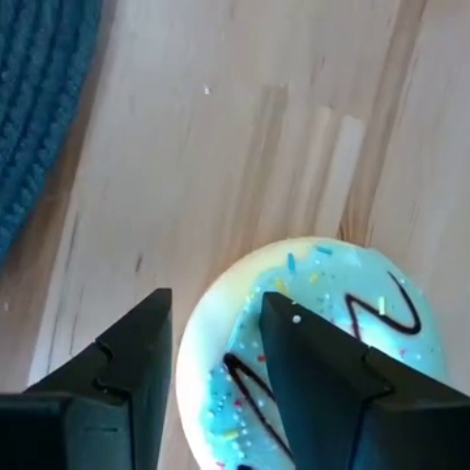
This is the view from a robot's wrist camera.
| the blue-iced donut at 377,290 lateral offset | 0.042 m right |
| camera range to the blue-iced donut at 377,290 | 0.115 m |
